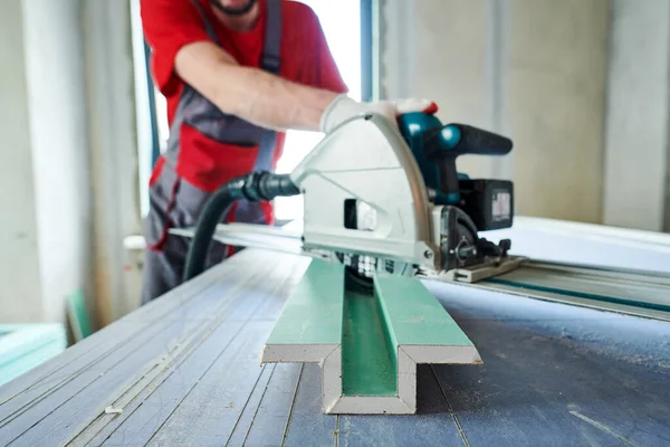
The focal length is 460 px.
How far away does the black hose sit from the point where this was shot?
=> Roughly 67.1 cm.
Find the depth of the spot at <191, 187>.
=> Roughly 91.8 cm.
What depth would a depth sensor at the camera report for the spot at <369, 169>?
=> Roughly 41.3 cm.
